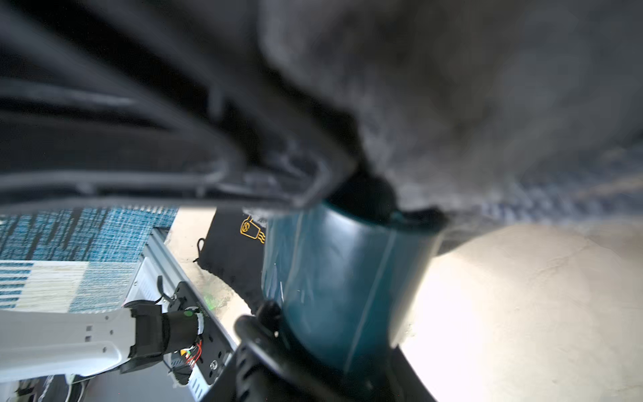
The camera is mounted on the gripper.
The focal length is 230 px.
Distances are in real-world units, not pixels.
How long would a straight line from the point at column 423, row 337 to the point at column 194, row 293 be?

Roughly 0.445m.

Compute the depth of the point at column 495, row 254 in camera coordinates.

It's roughly 0.241m from the lens.

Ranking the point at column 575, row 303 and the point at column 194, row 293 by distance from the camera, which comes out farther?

It's the point at column 194, row 293.

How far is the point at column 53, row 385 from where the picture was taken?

Close to 0.582m.

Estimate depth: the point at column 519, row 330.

Approximately 0.219m.

